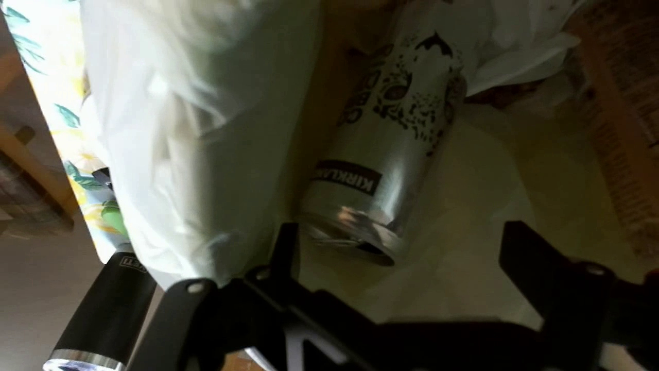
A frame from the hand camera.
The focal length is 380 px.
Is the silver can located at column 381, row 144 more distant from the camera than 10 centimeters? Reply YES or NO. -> YES
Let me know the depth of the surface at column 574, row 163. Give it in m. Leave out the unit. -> 0.241
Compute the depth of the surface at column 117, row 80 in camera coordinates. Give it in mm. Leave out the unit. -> 93
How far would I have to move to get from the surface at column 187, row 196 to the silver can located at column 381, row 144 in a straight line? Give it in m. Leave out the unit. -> 0.093
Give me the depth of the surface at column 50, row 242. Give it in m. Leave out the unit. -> 1.339
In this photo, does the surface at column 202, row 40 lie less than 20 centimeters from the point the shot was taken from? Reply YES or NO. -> YES
